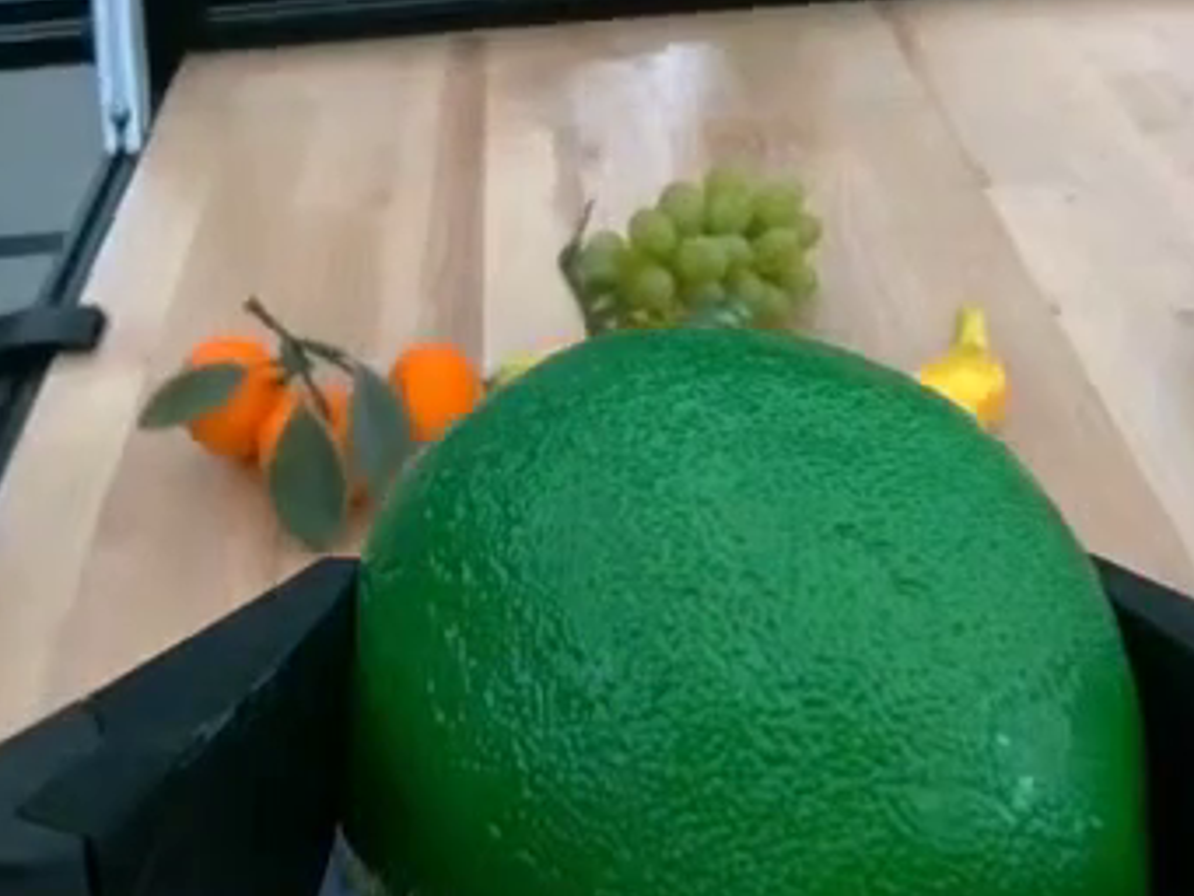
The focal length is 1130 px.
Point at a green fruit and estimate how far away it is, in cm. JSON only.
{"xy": [751, 754], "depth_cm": 6.9}
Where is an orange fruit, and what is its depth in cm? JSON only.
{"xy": [229, 421], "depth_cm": 39.8}
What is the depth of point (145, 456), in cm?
42.9
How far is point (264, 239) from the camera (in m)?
0.53
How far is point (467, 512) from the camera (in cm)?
8.3
